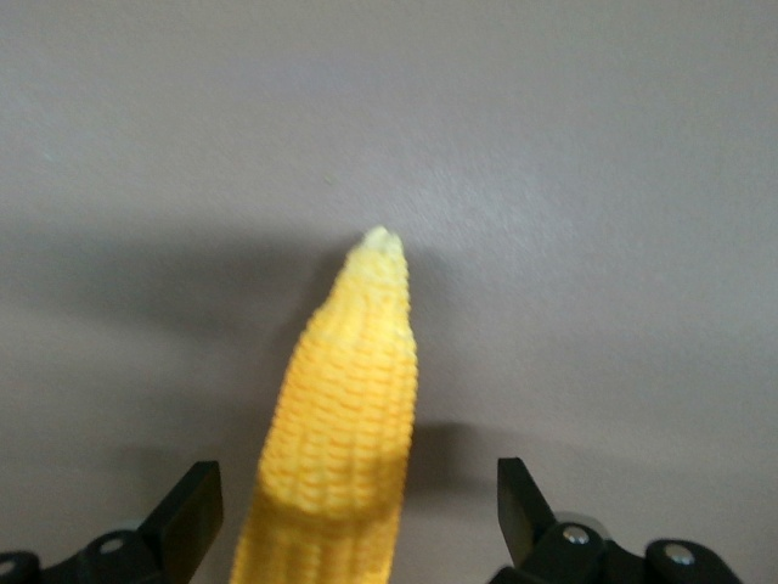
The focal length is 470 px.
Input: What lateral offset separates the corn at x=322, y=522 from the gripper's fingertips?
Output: left: 0.9 cm
